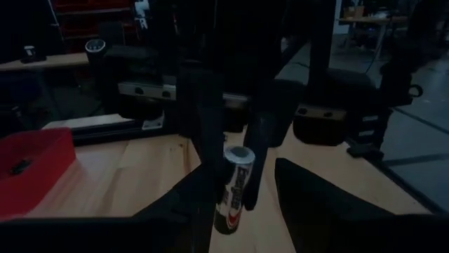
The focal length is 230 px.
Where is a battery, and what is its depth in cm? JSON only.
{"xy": [239, 154], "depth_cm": 11.4}
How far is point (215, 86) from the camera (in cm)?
14.5
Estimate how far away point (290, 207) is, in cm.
8.7
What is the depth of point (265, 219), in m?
0.318
